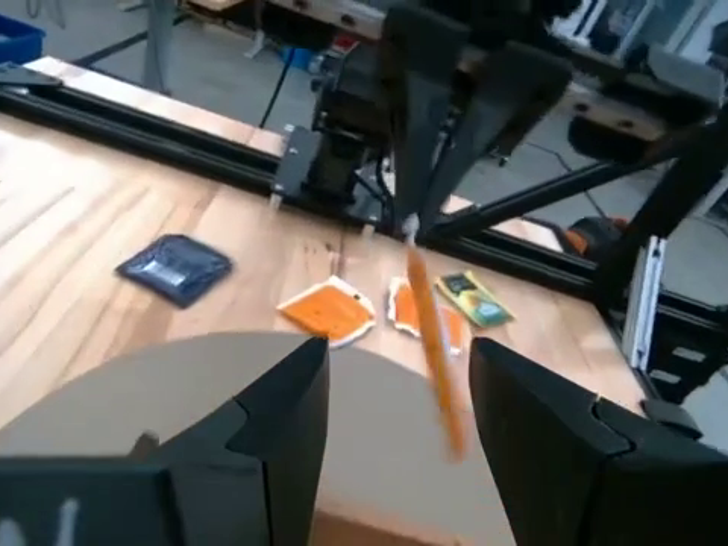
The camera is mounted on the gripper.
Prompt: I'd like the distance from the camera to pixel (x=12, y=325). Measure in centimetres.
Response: Somewhere near 30.7 centimetres.

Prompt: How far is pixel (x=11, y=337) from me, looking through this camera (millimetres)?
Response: It's roughly 299 millimetres from the lens.

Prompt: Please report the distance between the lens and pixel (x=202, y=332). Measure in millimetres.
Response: I'd say 358 millimetres.

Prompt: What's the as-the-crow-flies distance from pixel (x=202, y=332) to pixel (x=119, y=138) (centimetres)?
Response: My estimate is 28.0 centimetres.

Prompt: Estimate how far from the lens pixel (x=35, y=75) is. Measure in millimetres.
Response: I'd say 536 millimetres.

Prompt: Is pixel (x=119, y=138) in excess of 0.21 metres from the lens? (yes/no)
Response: Yes

